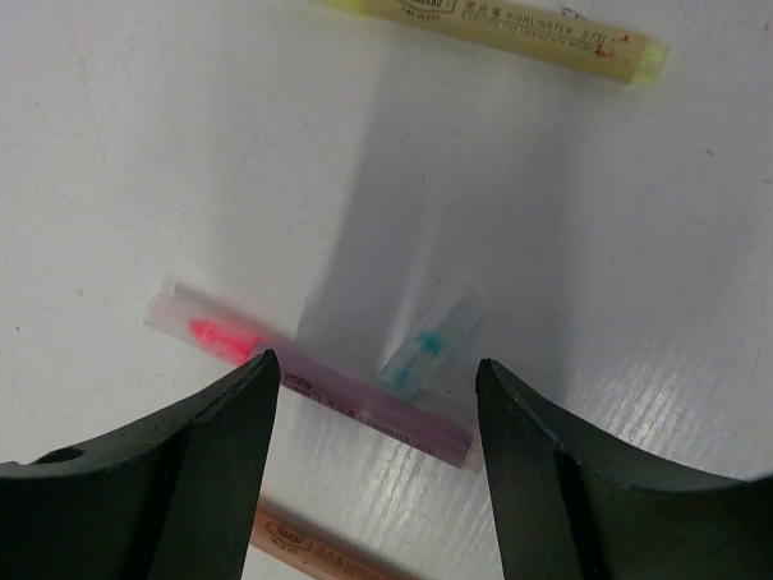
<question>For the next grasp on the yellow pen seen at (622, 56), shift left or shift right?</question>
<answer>Right.</answer>
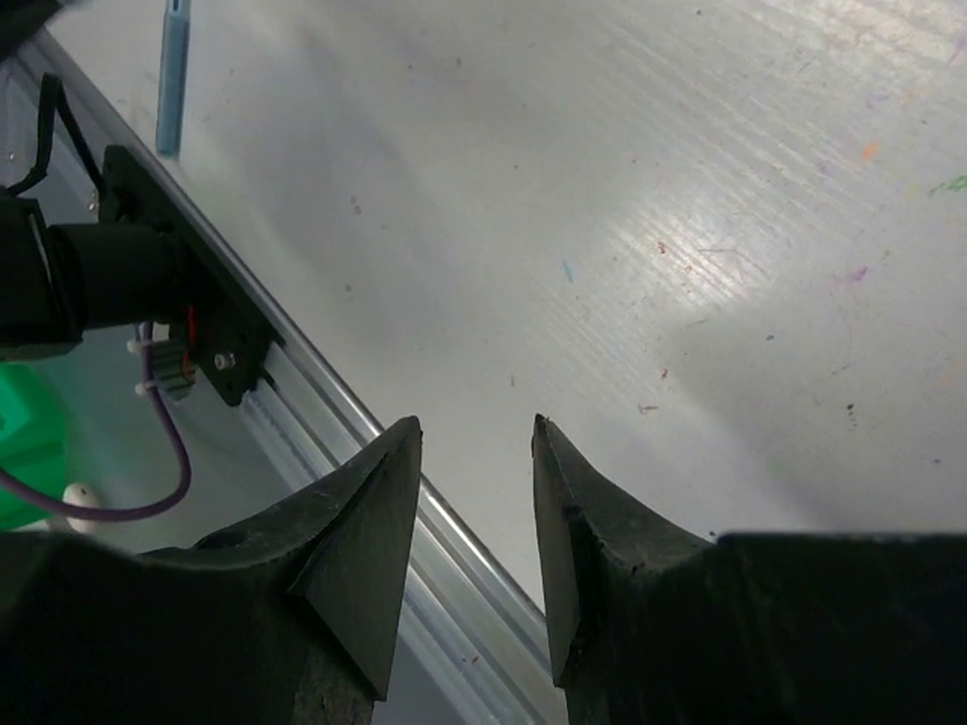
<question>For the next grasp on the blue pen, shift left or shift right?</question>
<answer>Left.</answer>
